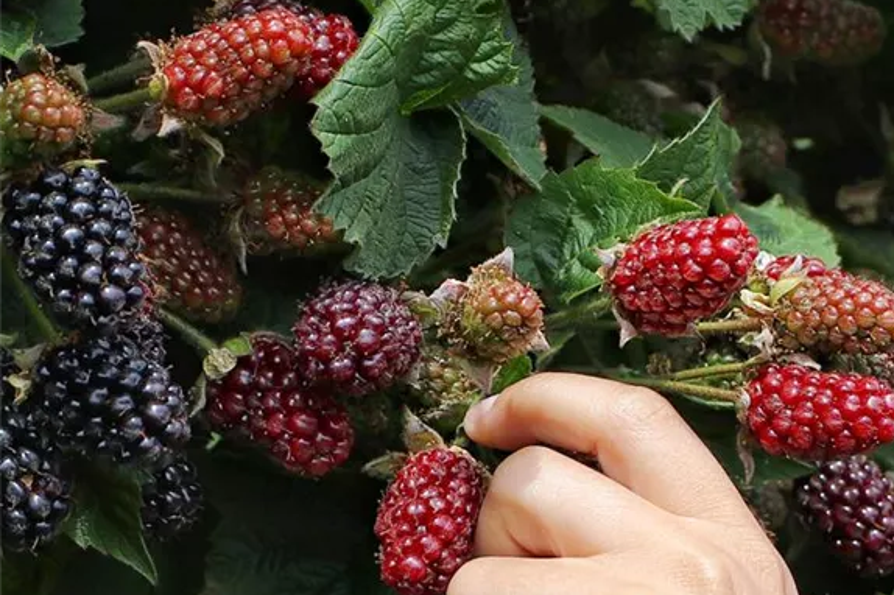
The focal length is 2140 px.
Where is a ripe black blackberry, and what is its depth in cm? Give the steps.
Pixel: (111, 397)
Edge pixels: (36, 366), (190, 432)
Span in pixels = sqrt((190 - 36)^2 + (432 - 366)^2) = 168 px
True span ≈ 2.9 cm
Depth = focal length * true span / span in pixels = 2140 * 2.9 / 168 = 36.9 cm
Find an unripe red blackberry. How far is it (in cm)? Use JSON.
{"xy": [820, 411], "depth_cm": 37.7}
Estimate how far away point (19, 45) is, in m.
0.38
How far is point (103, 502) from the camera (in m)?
0.40
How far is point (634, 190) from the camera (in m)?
0.41
